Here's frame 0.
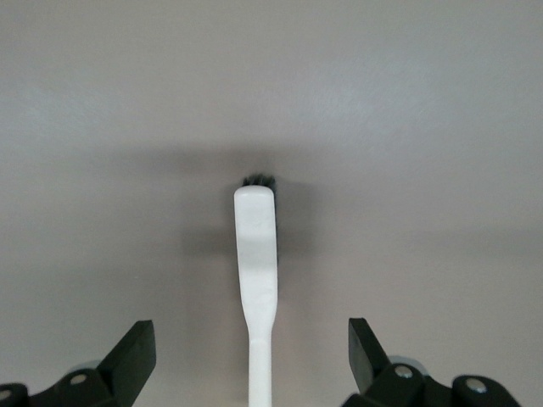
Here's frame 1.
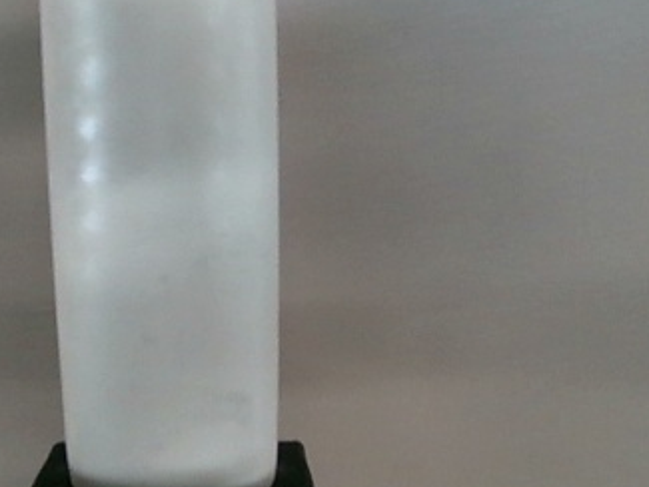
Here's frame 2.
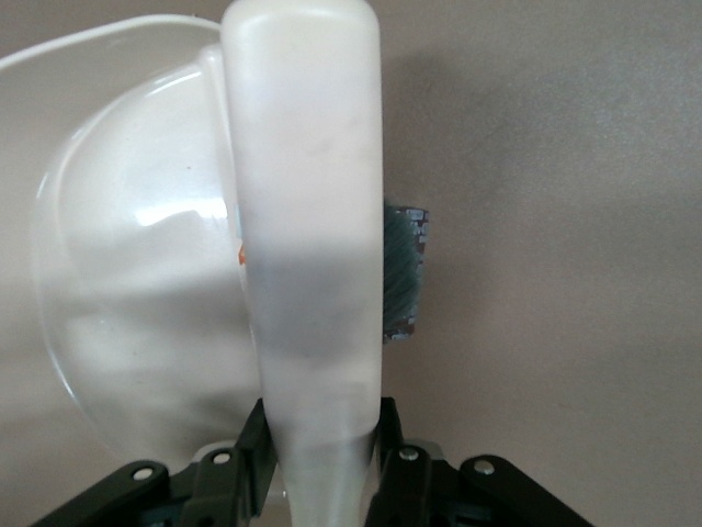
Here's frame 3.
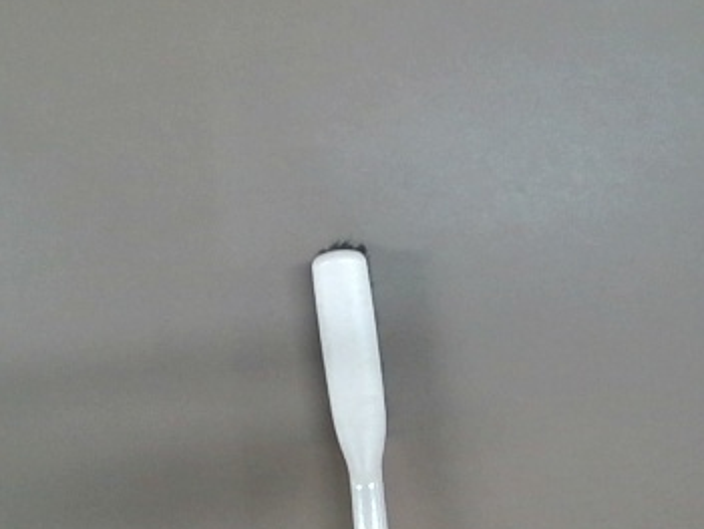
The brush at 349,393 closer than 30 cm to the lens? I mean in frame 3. no
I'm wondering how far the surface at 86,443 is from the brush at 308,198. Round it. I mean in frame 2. It comes to 19 cm.
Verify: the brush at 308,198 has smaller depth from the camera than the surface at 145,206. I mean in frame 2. yes
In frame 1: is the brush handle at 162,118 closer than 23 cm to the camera yes
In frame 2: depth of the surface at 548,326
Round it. That's 17 cm.
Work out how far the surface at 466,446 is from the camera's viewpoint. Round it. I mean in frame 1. Depth: 25 cm.
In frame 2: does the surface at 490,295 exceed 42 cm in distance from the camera no
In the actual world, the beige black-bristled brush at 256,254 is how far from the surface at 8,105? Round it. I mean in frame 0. Roughly 31 cm.
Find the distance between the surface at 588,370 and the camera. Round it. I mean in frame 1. That's 25 cm.
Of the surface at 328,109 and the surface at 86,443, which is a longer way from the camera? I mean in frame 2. The farther one is the surface at 86,443.
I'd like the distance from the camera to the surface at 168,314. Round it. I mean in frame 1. Depth: 13 cm.
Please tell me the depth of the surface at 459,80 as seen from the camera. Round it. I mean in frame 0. Depth: 31 cm.
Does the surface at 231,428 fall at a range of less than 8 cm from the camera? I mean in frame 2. no
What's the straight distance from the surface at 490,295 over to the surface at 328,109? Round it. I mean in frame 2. Around 11 cm.
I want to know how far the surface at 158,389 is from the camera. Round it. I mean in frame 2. Somewhere near 19 cm.
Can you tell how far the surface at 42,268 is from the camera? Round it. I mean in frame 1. About 24 cm.
